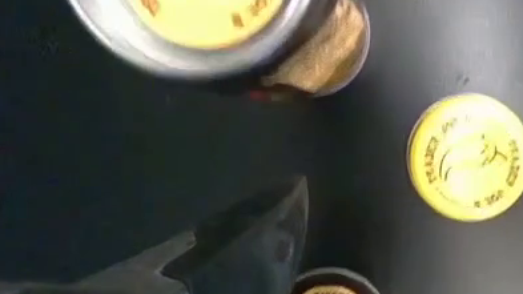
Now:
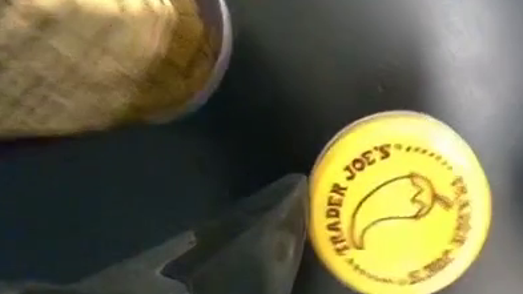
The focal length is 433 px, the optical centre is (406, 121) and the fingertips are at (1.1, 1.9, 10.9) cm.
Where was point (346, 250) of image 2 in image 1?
[435, 181]
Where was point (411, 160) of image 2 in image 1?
[482, 126]
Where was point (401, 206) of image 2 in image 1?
[473, 156]
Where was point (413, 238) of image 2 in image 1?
[478, 178]
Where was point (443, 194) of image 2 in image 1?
[502, 151]
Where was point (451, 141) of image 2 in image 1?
[508, 115]
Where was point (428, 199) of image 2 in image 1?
[491, 153]
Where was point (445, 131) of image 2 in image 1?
[503, 108]
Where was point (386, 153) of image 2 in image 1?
[465, 120]
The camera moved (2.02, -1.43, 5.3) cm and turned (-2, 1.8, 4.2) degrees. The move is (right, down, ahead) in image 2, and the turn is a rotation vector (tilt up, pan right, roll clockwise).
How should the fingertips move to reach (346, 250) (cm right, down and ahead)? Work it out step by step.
In image 1: (435, 181)
Lens distortion: small
Without the rotation = (435, 181) rotated by (2, -1.8, -4.2) degrees = (425, 164)
Shift in y = 164 − 250 = -86 px
Pixels from centre = 164 − 121 = 43 px
Depth = (focal length × move down − pixels from centre × move ahead) ÷ shift = (433 × (-1.43) − 43 × 5.3) ÷ (-86) = (-619.19 − 227.9) ÷ (-86) = -847.09 ÷ (-86) = 9.8 cm
Right of the camera = (x − centre x) × depth ÷ focal length = (346 − 406) × 9.8 ÷ 433 = -1.4 cm
Down from the camera = (y − centre y) × depth ÷ focal length = (250 − 121) × 9.8 ÷ 433 = 2.9 cm
From the fingertips = (right, down, depth) − fingertips = (-1.4, 2.9, 9.8) − (1.1, 1.9, 10.9) = (-2.5, 1.0, -1.1) cm
If I closed now, would that point be between the fingertips? maybe
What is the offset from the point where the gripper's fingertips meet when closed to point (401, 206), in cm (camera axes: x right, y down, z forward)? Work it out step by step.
In image 1: (473, 156)
Lens distortion: small
Without the rotation = (473, 156) rotated by (2, -1.8, -4.2) degrees = (461, 136)
Shift in y = 136 − 206 = -70 px
Pixels from centre = 136 − 121 = 15 px
Depth = (focal length × move down − pixels from centre × move ahead) ÷ shift = (433 × (-1.43) − 15 × 5.3) ÷ (-70) = (-619.19 − 79.5) ÷ (-70) = -698.69 ÷ (-70) = 10.0 cm
Right of the camera = (x − centre x) × depth ÷ focal length = (401 − 406) × 10.0 ÷ 433 = -0.1 cm
Down from the camera = (y − centre y) × depth ÷ focal length = (206 − 121) × 10.0 ÷ 433 = 2.0 cm
From the fingertips = (right, down, depth) − fingertips = (-0.1, 2.0, 10.0) − (1.1, 1.9, 10.9) = (-1.2, 0.1, -0.9) cm
If I closed now, would that point be between the fingertips? yes
